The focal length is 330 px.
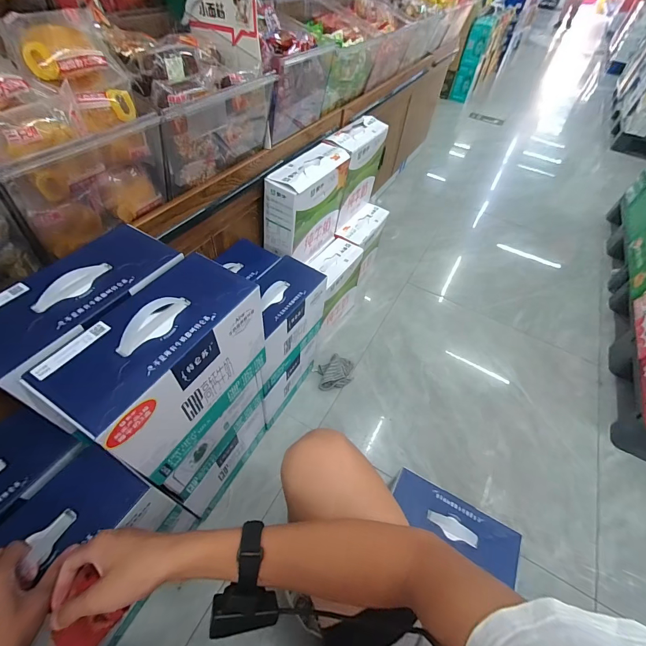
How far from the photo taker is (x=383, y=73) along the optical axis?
108.8cm

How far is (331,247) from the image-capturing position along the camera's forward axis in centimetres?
107.8

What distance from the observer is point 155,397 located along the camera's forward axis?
392 mm

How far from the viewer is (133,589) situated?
33.2 centimetres

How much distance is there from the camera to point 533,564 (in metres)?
0.82

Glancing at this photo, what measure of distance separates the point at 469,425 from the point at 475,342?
344mm

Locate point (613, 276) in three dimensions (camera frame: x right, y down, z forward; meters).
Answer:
(1.287, -0.206, 1.445)

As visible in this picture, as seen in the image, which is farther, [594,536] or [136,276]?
[594,536]

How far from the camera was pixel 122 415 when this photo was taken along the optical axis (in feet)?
1.16

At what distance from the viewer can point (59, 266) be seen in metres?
0.47

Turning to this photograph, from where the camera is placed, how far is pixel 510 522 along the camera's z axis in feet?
2.85

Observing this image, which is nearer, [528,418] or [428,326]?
[528,418]

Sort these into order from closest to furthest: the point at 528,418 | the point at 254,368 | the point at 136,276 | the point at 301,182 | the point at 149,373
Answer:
the point at 149,373 → the point at 136,276 → the point at 254,368 → the point at 301,182 → the point at 528,418

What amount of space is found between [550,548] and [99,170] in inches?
49.60

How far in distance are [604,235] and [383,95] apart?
4.480 feet

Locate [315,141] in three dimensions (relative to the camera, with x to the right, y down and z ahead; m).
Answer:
(-0.023, -0.524, 0.940)

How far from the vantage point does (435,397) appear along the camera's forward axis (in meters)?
1.06

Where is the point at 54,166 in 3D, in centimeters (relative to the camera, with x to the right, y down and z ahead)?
(-34.1, -19.8, 41.3)

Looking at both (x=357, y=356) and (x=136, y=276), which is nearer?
(x=136, y=276)

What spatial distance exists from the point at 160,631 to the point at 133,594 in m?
0.55

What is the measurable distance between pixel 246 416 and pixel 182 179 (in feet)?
1.70

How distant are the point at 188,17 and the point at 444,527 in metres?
1.16

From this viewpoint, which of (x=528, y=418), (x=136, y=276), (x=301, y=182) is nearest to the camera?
(x=136, y=276)
